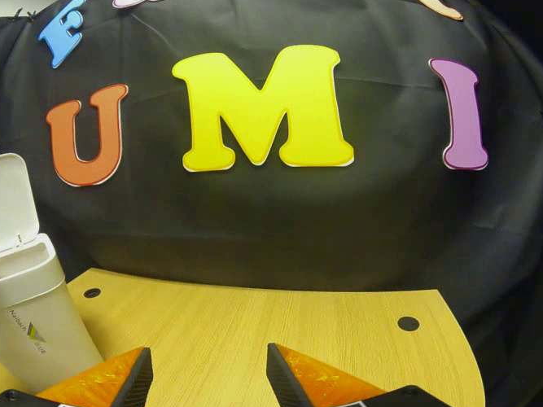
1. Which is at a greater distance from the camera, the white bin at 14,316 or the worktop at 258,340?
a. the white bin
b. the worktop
b
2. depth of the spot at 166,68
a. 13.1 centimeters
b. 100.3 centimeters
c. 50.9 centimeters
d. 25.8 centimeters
c
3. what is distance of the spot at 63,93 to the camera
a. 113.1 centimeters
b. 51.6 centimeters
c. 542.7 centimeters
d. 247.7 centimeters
b
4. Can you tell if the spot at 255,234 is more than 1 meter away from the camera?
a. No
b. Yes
a
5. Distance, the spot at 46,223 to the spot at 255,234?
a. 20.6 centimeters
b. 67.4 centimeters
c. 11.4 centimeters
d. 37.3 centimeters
b
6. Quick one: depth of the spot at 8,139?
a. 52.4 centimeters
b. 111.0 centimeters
a
